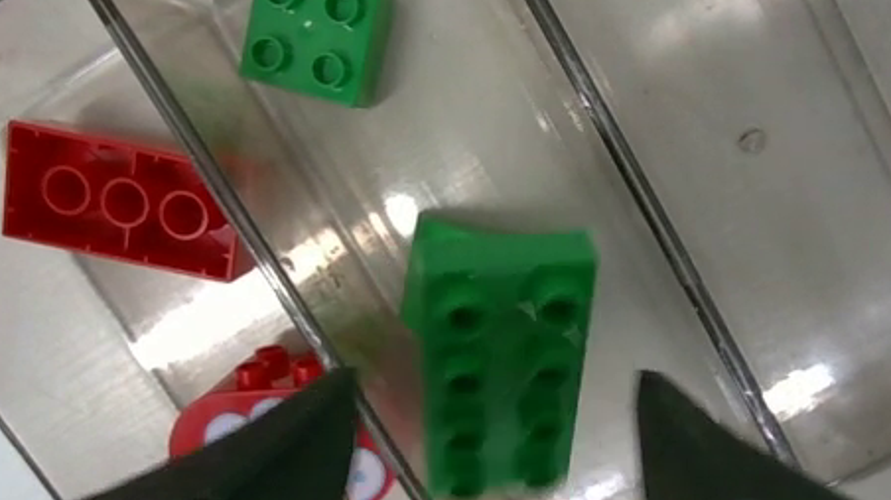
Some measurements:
Q: Relative to the gripper in the camera image, which side does the red lego at column 109, row 197 leave unoccupied, right or left?
A: right
Q: If the red lego at column 109, row 197 is going to bump into the green lego at column 316, row 40 by moving sideways, it has to move which way in the picture, left or right?
A: right
Q: If the gripper pushed the green lego at column 316, row 40 sideways away from itself, which way would the green lego at column 316, row 40 slide, right or left, from the camera's view?
A: left
Q: Which of the green lego at column 316, row 40 or the red lego at column 109, row 197 has the larger y coordinate if y increases upward in the image?
A: the green lego
